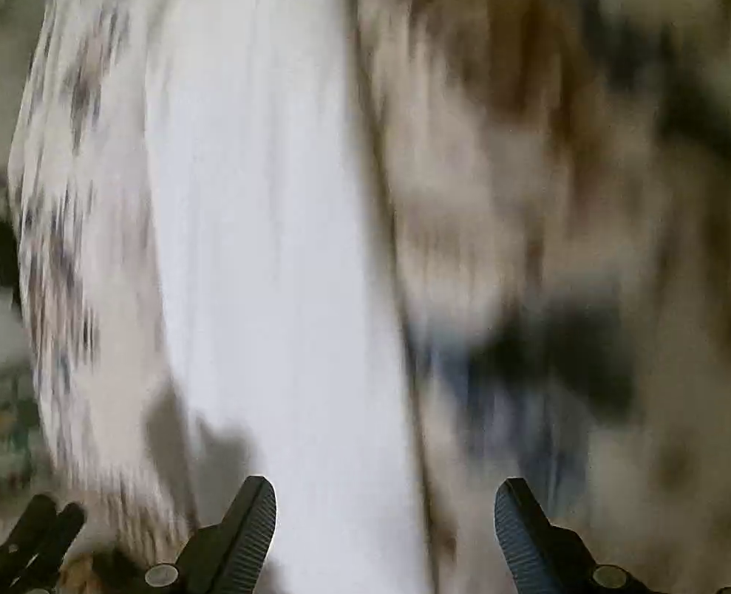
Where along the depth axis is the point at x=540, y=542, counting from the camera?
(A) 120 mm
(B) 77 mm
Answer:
(B)
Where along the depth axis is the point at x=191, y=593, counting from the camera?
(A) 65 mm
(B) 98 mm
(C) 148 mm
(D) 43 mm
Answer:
(A)
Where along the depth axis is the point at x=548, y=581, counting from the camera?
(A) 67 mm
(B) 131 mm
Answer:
(A)
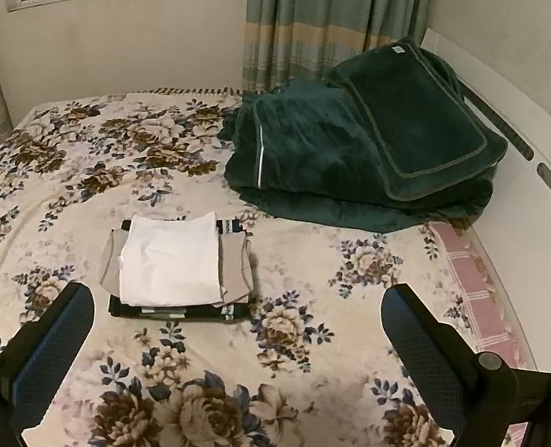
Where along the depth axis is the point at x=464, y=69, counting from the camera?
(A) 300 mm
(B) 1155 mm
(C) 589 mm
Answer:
(B)
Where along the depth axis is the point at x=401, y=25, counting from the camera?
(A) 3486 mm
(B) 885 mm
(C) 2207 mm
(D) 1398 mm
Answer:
(D)
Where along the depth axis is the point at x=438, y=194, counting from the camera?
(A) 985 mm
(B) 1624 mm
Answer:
(A)
